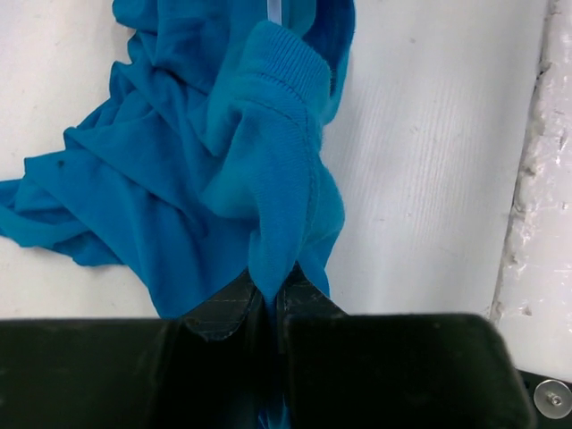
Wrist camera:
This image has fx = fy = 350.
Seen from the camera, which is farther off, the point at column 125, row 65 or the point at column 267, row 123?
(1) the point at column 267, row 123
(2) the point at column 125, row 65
2
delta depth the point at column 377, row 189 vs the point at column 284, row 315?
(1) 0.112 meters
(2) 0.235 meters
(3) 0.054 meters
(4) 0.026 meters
2
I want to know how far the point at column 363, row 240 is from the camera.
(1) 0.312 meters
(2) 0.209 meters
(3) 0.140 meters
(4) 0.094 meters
1
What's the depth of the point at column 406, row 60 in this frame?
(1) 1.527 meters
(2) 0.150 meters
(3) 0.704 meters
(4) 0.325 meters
4
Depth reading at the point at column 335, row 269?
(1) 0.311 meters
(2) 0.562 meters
1
